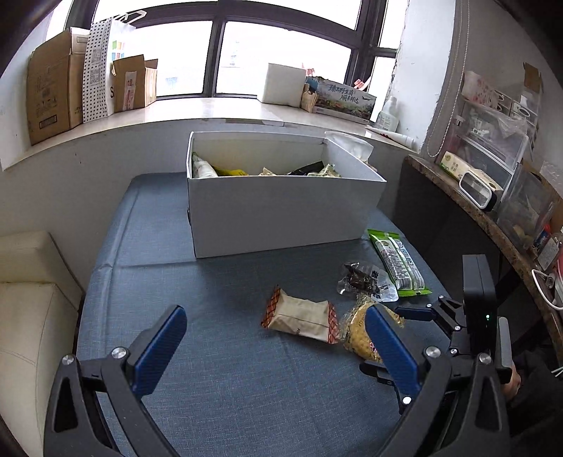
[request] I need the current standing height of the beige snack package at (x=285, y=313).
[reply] 19 mm
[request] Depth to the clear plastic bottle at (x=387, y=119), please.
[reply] 696 mm
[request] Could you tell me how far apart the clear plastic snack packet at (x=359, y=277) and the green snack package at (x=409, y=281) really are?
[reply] 92 mm
